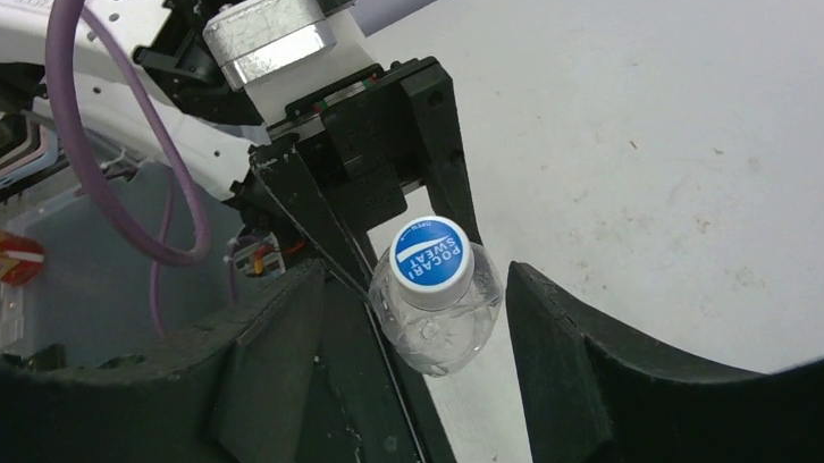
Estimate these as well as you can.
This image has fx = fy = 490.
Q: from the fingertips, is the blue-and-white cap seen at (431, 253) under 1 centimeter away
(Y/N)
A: N
